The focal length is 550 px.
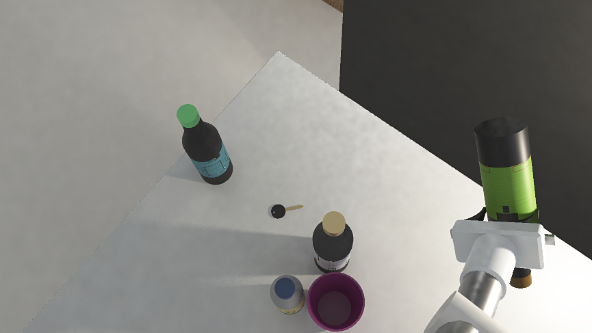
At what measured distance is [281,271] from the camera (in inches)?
36.65

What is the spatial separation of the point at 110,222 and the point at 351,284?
132.6 centimetres

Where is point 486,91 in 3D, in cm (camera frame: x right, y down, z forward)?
(39.9, -15.8, 115.4)

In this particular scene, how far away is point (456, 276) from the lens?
2.998ft

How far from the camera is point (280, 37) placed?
2176 millimetres

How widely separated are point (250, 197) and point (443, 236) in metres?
0.339

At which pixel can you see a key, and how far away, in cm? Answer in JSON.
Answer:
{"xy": [282, 210], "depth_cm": 96.5}

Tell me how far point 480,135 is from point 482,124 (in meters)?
0.035

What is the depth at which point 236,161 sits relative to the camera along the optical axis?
39.55 inches

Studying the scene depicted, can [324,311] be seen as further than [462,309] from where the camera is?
Yes

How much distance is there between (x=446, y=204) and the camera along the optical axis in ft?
3.141

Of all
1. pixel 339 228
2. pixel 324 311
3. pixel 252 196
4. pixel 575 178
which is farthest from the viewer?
pixel 575 178

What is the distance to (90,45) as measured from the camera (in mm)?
2207

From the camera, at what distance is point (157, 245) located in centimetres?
95.7

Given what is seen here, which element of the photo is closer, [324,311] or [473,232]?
[473,232]

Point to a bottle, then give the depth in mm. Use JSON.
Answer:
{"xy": [332, 243], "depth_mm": 765}

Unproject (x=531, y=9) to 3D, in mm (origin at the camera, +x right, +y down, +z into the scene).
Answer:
(384, -255, 897)

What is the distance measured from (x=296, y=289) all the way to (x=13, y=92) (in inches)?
70.50

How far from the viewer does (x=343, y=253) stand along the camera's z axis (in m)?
0.792
